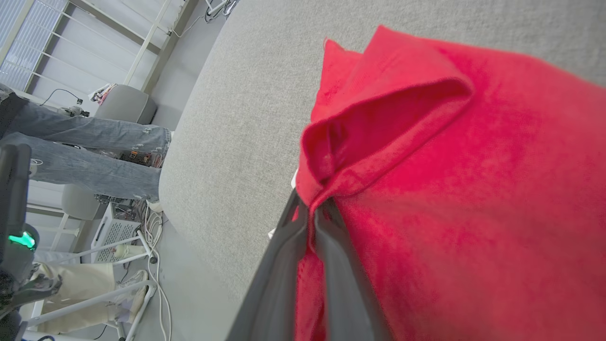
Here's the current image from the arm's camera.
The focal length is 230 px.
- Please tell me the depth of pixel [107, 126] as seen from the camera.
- 139.2 cm
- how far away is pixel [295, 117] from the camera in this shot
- 21.7 cm
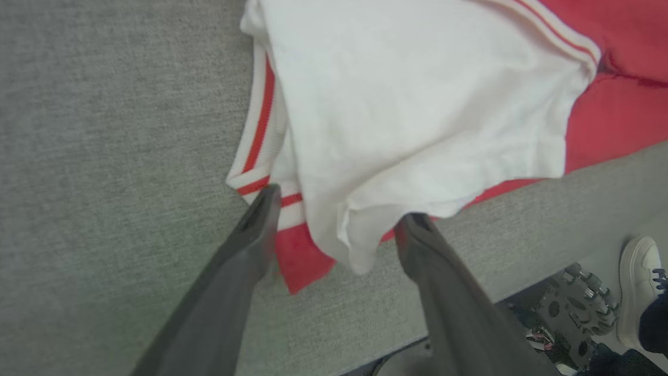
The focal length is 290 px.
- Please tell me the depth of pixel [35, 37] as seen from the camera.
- 8.4 cm
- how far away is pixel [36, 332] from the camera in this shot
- 9.5 cm
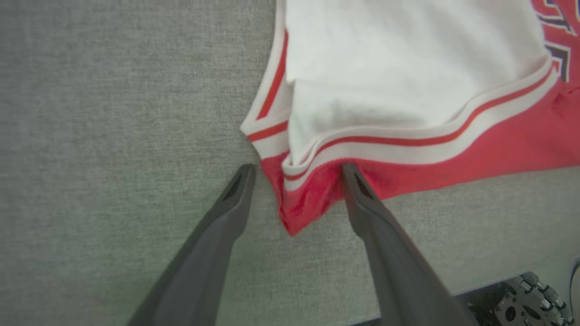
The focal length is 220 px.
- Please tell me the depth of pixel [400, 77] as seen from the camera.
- 10.3 cm
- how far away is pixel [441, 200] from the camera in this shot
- 11.8 cm
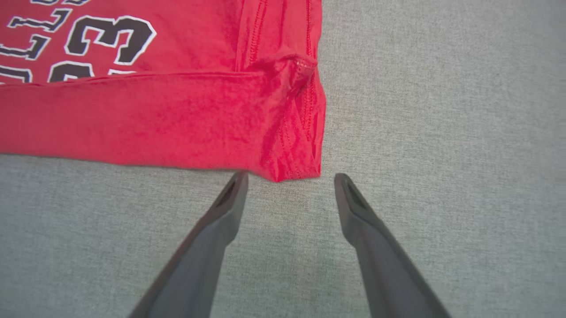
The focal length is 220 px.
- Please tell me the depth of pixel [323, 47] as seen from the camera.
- 17.7 cm
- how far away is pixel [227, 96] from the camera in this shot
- 15.2 cm
